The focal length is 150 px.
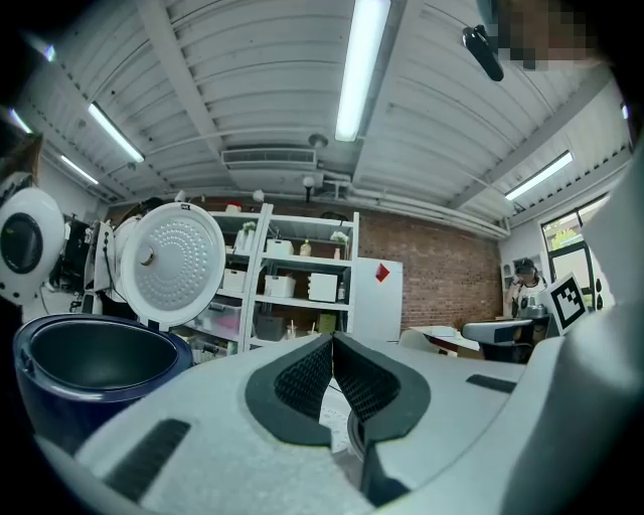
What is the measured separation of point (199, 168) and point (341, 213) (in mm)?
2586

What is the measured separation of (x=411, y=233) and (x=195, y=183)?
4142 mm

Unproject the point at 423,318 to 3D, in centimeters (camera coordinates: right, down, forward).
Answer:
(143.4, 91.2, 199.0)

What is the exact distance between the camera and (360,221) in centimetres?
228.4

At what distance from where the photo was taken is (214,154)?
59.30 inches

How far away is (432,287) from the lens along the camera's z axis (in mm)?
2116

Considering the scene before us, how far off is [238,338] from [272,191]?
79.13 inches

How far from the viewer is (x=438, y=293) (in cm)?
209.8

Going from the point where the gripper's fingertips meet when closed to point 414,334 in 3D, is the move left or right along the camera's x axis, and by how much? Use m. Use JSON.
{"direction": "right", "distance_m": 0.893}

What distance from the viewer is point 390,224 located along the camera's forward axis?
2313 mm

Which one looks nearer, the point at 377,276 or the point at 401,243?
the point at 377,276

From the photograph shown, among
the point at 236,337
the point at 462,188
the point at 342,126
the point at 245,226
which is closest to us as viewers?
the point at 342,126

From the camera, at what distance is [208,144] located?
1330 mm

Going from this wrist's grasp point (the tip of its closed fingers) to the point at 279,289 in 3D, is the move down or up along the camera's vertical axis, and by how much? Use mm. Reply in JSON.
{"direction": "down", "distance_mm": 258}

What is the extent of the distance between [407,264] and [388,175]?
1.369 m

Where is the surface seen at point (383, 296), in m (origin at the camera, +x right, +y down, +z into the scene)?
(0.554, 0.380, 1.433)

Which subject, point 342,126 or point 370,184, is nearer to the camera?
point 342,126

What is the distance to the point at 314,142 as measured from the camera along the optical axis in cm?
124.5

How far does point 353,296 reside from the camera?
53.72 inches

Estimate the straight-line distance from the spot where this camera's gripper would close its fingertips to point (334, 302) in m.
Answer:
1.356

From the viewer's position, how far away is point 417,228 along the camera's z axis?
2.340 metres

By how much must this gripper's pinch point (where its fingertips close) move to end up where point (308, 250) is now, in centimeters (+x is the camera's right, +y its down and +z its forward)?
(-20.5, -12.5, 142.7)

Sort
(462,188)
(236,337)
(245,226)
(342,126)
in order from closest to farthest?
(342,126) < (236,337) < (245,226) < (462,188)

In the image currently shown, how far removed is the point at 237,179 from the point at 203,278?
2.268 m

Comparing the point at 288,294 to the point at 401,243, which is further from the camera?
the point at 401,243

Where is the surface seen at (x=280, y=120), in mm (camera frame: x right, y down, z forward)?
(-529, -1537, 1309)

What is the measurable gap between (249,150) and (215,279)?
1935mm
